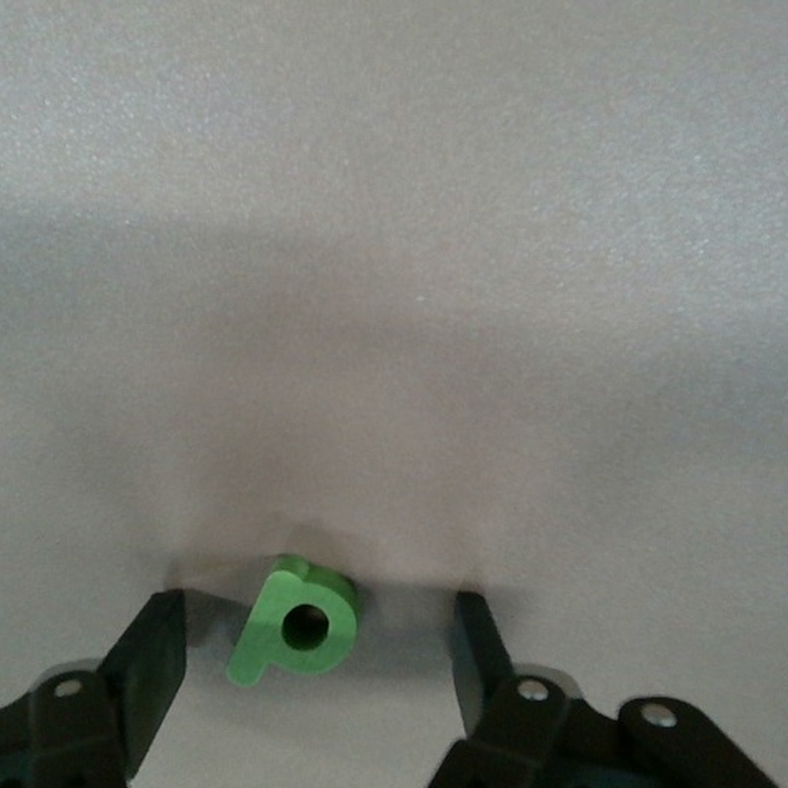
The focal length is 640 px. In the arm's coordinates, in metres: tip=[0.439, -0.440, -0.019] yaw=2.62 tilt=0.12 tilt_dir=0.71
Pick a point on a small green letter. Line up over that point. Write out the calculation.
Small green letter: at (301, 628)
Going straight down, the gripper lands at: (315, 645)
Gap right in the image ≈ -0.001 m
Gap up in the image ≈ 0.012 m
Image right, in the arm's axes = (cos(yaw), sin(yaw)) = (cos(2.62), sin(2.62)) = (-0.867, 0.498)
Image up, in the arm's axes = (-sin(yaw), cos(yaw)) = (-0.498, -0.867)
Move = gap right × image right + gap up × image up = -0.001 × (-0.867, 0.498) + 0.012 × (-0.498, -0.867) = (-0.005, -0.011) m
Target = tip + move = (0.439, -0.440) + (-0.005, -0.011) = (0.434, -0.451) m
Distance to move = √((-0.005)² + (-0.011)²) = 0.012 m
Lined up to begin with (within 0.02 m)? 0.012 < 0.02, so yes
